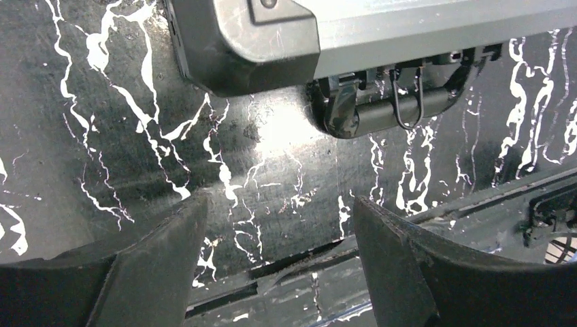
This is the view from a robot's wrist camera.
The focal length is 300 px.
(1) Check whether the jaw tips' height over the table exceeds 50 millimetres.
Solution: yep
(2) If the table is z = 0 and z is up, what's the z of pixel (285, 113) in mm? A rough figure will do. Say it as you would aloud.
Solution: zero millimetres
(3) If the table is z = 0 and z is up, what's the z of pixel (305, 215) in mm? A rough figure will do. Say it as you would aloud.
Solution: zero millimetres
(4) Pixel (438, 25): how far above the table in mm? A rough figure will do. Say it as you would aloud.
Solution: one hundred four millimetres
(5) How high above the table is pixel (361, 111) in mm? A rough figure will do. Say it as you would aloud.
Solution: twenty-one millimetres
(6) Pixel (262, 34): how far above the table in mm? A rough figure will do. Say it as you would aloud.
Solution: one hundred eight millimetres
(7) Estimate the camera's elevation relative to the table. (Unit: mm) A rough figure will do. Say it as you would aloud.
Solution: two hundred twelve millimetres
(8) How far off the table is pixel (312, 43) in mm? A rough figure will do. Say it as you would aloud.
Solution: one hundred six millimetres
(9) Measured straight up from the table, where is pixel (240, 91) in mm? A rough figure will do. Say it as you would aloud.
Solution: ninety-eight millimetres
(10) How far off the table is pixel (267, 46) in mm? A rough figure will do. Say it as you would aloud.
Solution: one hundred eight millimetres
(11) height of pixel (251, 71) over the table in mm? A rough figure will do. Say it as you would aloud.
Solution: one hundred five millimetres
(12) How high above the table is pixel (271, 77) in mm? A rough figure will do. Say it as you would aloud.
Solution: one hundred one millimetres
